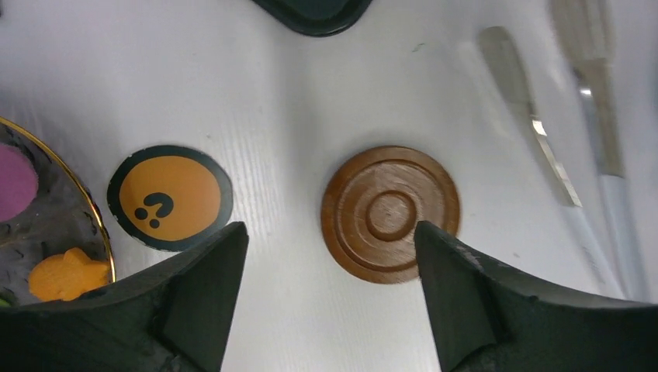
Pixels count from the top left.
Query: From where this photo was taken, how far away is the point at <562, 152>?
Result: 264mm
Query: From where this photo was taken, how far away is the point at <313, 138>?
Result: 251mm
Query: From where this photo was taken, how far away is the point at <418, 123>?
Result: 254mm
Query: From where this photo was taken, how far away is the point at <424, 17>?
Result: 240mm
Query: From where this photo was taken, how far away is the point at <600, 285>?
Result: 289mm
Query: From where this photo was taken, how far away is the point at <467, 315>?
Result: 91mm
